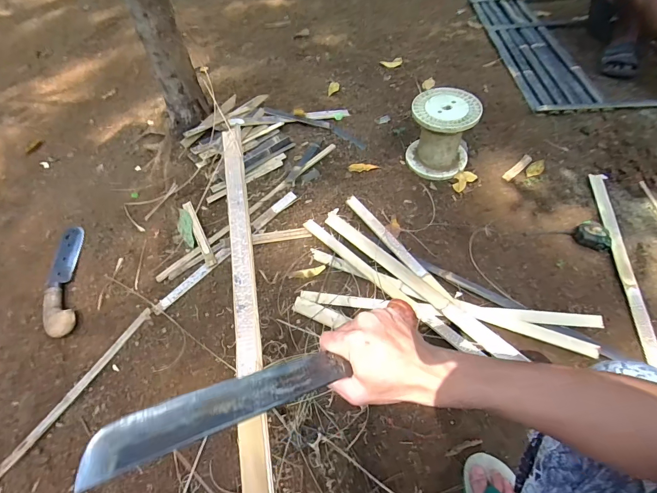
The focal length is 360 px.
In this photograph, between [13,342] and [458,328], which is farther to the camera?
[13,342]

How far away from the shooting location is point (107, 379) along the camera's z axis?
0.87 metres

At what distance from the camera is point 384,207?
3.661 feet

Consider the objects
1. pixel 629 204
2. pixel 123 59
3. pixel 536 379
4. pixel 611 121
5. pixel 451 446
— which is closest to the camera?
pixel 536 379

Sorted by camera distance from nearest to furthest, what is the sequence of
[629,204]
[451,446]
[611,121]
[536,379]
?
[536,379], [451,446], [629,204], [611,121]

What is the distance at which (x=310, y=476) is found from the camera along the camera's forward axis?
707 millimetres

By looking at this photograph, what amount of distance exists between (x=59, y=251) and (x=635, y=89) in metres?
2.41

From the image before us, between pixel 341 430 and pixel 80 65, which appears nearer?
pixel 341 430

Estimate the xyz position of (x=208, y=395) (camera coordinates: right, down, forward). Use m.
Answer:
(-0.099, 0.123, 0.302)

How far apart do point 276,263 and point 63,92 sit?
5.431 ft

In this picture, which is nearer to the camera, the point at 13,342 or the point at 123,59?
the point at 13,342

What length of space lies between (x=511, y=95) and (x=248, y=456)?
1634 mm

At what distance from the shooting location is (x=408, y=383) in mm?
348

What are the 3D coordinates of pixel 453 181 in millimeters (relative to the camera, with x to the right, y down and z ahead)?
(407, -210, 1183)

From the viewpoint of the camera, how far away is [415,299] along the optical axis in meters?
0.91

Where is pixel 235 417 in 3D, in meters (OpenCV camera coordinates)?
(-0.076, 0.140, 0.298)

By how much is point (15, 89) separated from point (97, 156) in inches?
40.80

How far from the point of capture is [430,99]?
44.44 inches

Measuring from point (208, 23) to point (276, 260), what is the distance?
1982mm

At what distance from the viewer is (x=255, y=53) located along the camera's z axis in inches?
73.48

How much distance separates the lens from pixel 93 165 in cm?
135.2

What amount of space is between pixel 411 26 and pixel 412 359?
7.121 feet

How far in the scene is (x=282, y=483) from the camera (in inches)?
27.78
